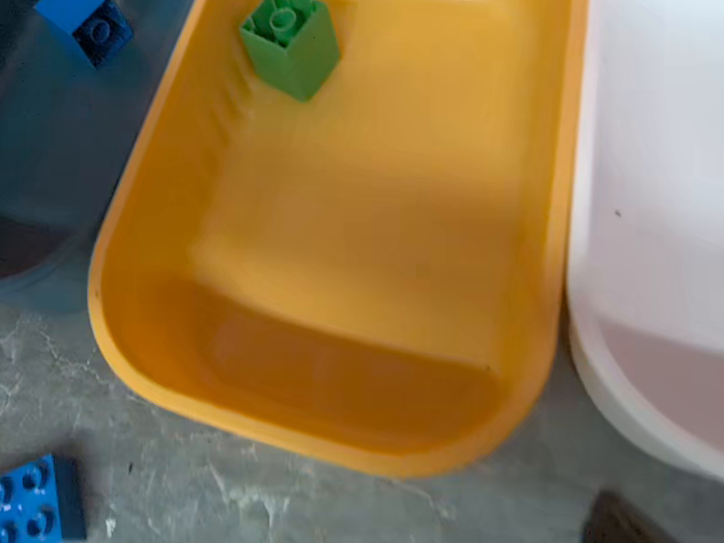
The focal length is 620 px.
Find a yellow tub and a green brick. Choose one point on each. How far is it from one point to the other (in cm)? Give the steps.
Yellow tub: pixel (329, 264), depth ≈ 27.9 cm
Green brick: pixel (287, 32), depth ≈ 29.7 cm
Difference in the image plane ≈ 10.4 cm
Depth difference = 29.7 - 27.9 = 1.8 cm
Distance = √(difference in the image plane² + depth difference²) = √(10.4² + 1.8²) = 10.6 cm
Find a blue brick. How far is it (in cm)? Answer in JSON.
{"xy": [31, 501], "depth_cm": 24.6}
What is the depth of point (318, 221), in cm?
28.9
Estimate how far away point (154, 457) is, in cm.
26.2
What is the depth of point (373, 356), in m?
0.256
